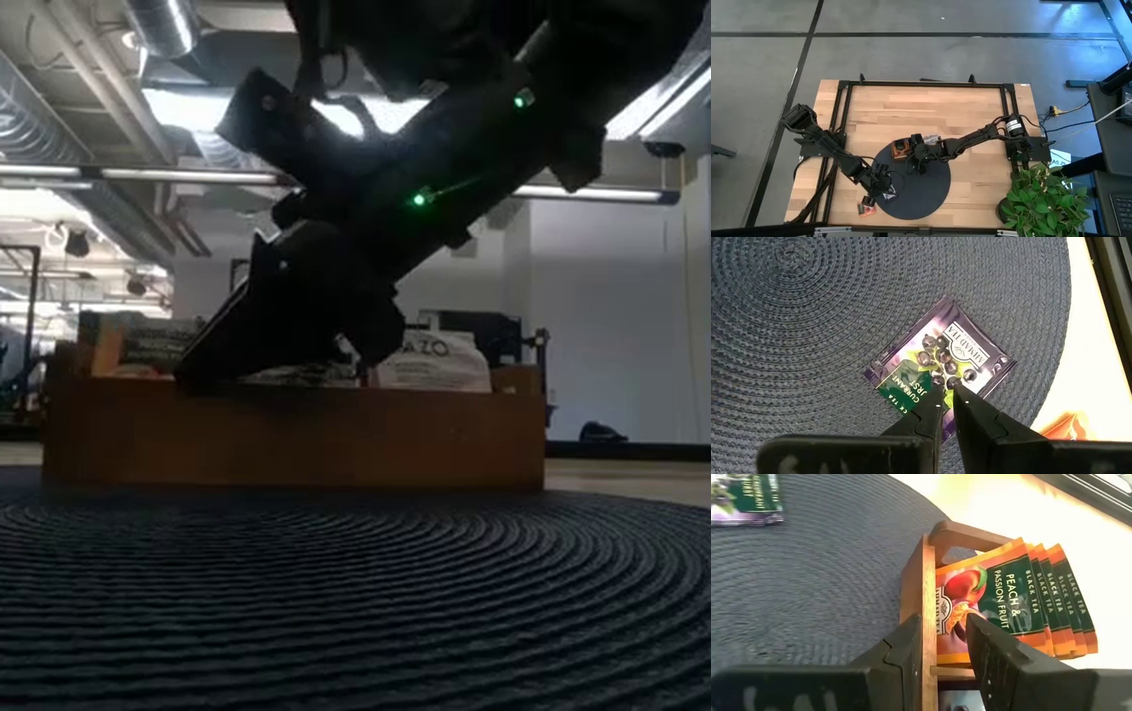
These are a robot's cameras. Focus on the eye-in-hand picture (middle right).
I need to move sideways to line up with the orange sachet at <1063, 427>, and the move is 3.5 in right.
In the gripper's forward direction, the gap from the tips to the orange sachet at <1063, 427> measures 1.0 in.
